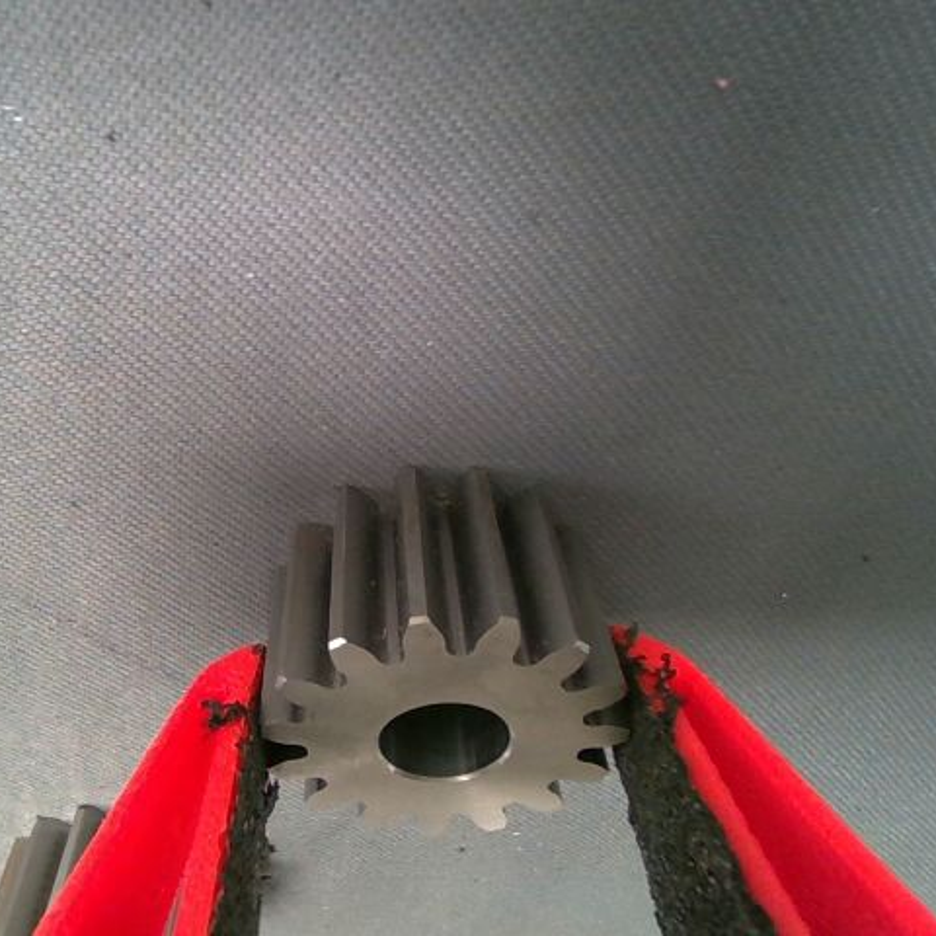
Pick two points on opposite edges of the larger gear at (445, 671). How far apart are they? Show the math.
Actual size ≈ 4.2 cm
Edges: (445, 490), (445, 825)
Size in pixels = 825 − 490 = 335 px
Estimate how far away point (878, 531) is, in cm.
10.3
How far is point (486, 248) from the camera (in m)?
0.078
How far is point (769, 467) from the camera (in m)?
0.096
